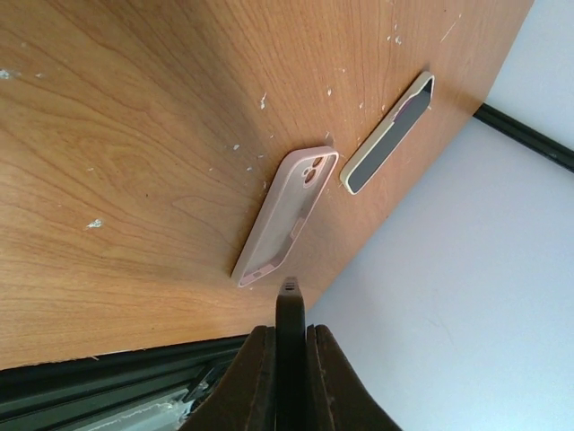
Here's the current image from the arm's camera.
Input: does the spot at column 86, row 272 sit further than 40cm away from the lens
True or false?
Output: false
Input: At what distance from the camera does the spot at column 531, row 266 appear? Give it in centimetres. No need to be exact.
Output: 76
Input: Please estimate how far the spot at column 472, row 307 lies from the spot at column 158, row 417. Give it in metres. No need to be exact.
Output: 0.66
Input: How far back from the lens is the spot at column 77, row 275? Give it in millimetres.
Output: 184
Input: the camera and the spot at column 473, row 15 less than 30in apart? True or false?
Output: true
